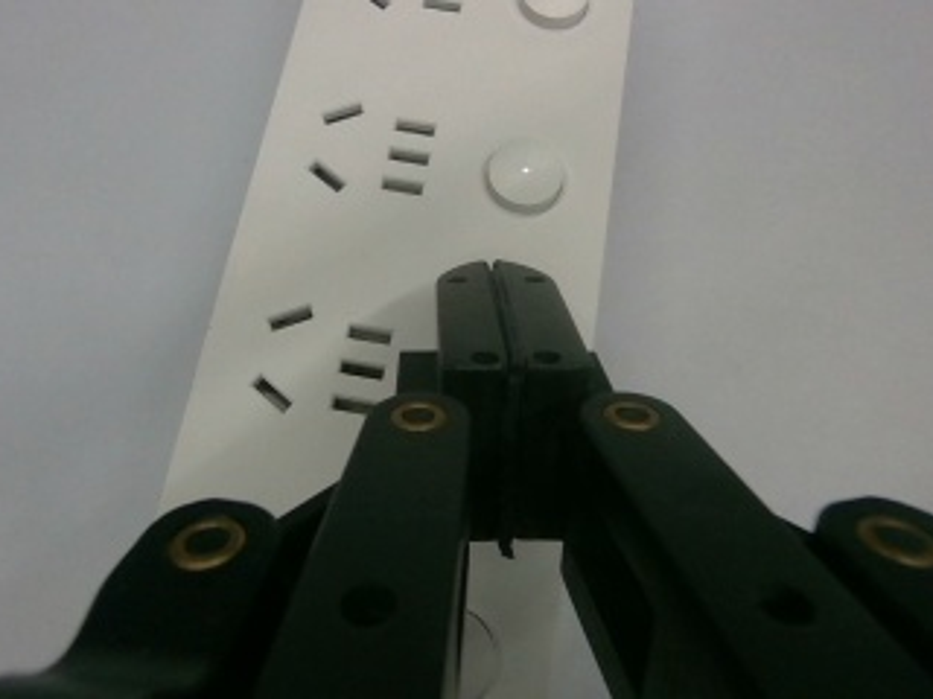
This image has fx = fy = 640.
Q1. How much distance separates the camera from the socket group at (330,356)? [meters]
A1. about 0.115 meters

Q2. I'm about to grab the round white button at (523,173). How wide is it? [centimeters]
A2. about 1.5 centimeters

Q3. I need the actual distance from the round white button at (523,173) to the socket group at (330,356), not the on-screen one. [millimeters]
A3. about 52 millimeters

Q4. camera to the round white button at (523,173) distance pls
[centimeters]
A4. about 12.4 centimeters

